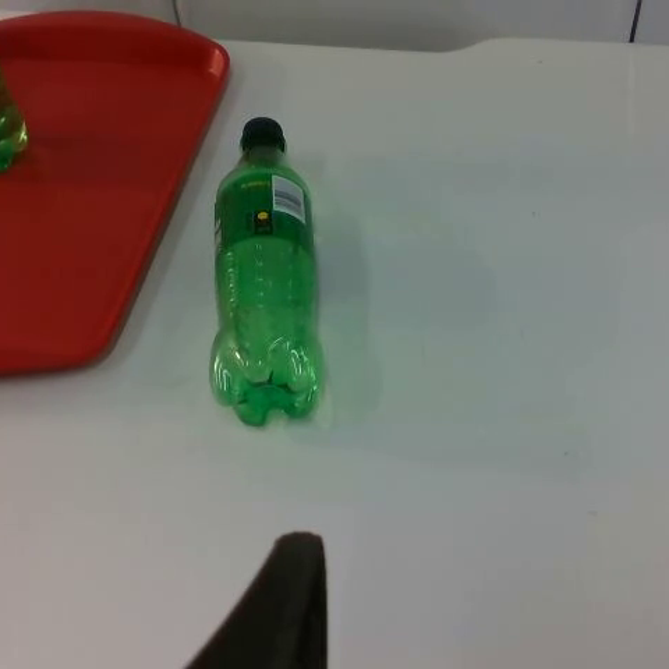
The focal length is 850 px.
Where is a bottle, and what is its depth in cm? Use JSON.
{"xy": [266, 365], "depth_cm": 46.4}
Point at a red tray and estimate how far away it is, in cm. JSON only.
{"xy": [34, 254], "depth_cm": 57.3}
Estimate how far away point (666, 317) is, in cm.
51.5
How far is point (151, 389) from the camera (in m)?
0.50
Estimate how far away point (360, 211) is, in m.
0.59
